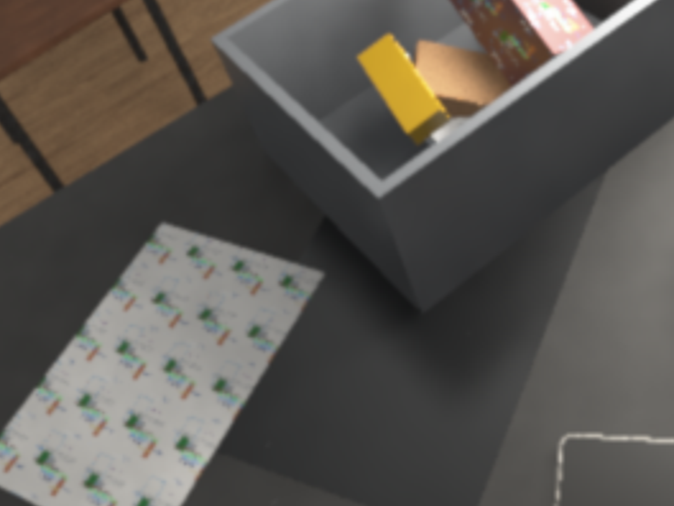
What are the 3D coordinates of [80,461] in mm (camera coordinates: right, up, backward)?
(-227, -182, -951)

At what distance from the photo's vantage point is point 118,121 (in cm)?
257.2

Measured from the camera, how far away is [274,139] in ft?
3.396

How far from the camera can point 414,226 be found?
85.9 cm

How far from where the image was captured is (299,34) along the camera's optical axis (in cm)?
104.1

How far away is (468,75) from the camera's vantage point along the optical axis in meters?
0.975

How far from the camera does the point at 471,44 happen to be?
1.139 m

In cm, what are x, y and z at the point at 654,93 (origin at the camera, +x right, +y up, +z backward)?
(31.1, 15.5, -94.9)

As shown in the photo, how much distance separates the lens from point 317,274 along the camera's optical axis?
100.2 centimetres

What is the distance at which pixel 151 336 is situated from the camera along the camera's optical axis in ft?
3.329

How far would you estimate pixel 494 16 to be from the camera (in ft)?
3.065

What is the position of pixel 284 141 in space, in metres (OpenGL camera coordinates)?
(-0.052, 0.111, -0.998)
